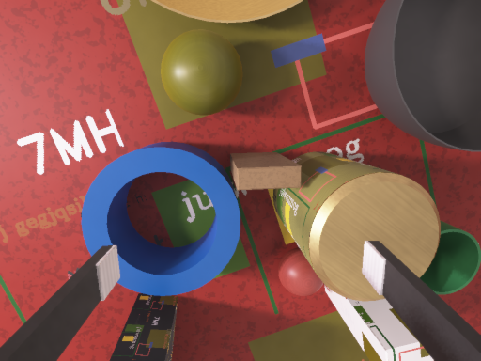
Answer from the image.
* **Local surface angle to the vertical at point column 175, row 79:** 50°
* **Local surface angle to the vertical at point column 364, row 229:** 90°
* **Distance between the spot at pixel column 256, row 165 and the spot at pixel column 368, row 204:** 67 mm
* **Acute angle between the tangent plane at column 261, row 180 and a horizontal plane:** 0°
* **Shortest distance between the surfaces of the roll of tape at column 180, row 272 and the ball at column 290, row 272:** 48 mm
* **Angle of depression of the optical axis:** 78°
